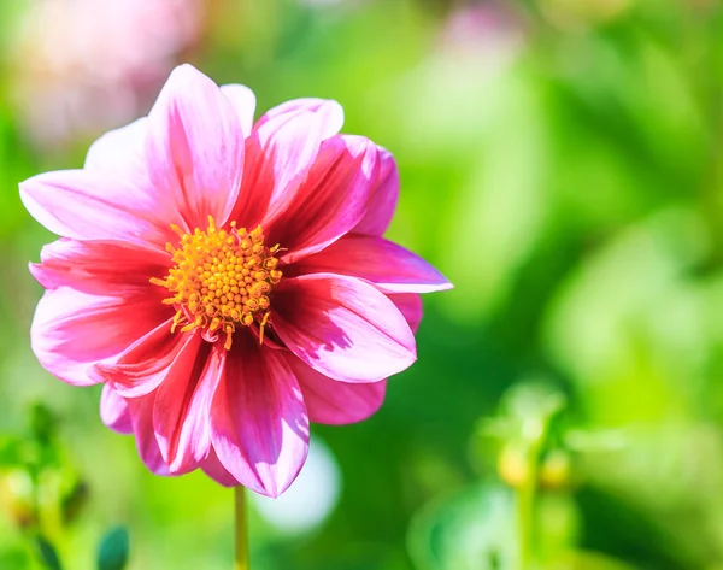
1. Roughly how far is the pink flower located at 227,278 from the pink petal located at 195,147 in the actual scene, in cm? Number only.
2.6
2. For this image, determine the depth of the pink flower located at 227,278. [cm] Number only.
28.9
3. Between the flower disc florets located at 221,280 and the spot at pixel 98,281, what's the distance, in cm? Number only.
2.3
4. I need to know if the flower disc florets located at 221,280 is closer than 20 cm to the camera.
no
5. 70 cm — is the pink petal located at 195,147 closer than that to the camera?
yes
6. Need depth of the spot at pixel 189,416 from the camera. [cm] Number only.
27.6
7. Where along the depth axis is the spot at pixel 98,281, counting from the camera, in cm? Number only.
28.5
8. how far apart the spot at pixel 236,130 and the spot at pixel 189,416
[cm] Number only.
5.3
